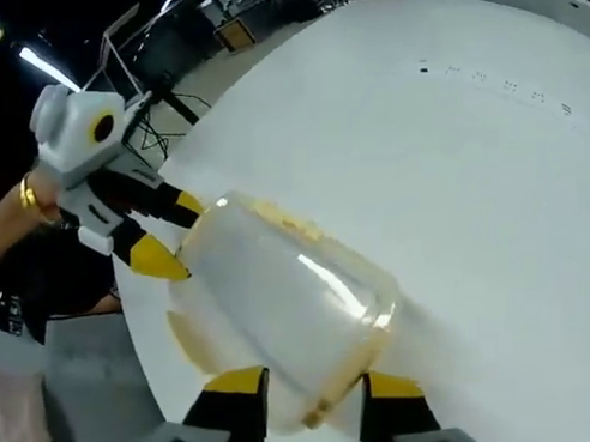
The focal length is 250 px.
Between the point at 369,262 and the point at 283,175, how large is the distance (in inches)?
6.33

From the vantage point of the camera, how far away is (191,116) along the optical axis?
0.803 meters

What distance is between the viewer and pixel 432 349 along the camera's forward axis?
142 mm

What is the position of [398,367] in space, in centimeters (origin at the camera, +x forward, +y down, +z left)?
(14.8, 10.4, -7.4)

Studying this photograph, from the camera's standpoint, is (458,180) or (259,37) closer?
(458,180)

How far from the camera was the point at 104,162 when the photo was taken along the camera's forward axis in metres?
0.181

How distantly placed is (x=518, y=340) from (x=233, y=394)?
0.184m

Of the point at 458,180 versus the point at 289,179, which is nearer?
the point at 458,180

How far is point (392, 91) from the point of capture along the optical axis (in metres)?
0.292

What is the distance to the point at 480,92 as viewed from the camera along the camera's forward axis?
22.2 centimetres

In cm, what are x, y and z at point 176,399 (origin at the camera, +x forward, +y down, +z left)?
(22.7, 21.2, 15.1)

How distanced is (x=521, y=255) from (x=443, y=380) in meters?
0.113

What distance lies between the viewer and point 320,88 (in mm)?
380

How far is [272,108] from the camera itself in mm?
418

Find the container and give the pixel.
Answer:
(286, 302)

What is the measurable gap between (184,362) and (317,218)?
231 millimetres

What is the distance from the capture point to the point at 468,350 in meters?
0.128

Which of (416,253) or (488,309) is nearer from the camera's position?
(488,309)
